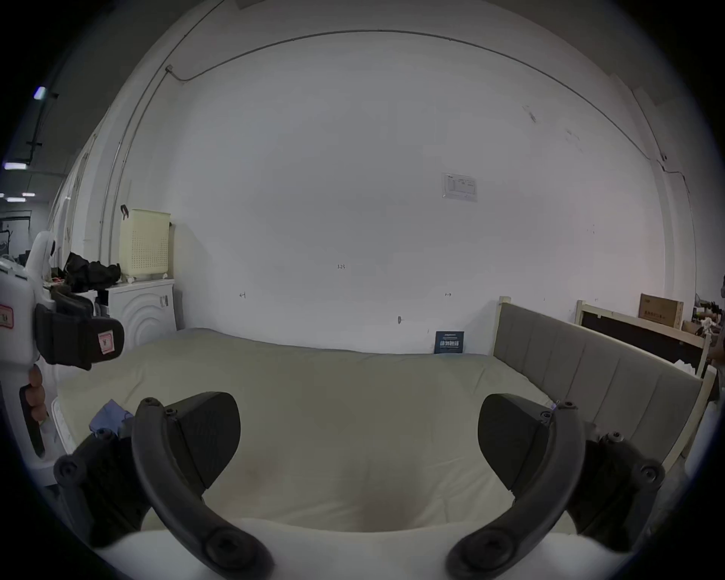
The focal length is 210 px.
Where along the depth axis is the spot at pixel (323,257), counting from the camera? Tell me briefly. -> It's about 1171mm away.
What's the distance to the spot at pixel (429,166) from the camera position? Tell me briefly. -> 1071mm.
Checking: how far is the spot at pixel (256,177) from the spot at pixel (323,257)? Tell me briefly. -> Roughly 711mm.
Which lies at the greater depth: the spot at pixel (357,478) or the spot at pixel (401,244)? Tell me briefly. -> It would be the spot at pixel (401,244).
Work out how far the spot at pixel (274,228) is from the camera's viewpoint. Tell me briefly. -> The camera is 1172mm from the spot at pixel (274,228).
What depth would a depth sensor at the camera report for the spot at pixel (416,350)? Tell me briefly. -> 1186mm or so.
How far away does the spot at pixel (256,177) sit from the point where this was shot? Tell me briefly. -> Somewhere near 1145mm.
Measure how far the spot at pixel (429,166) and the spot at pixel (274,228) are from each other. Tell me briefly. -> Straight line: 974mm.
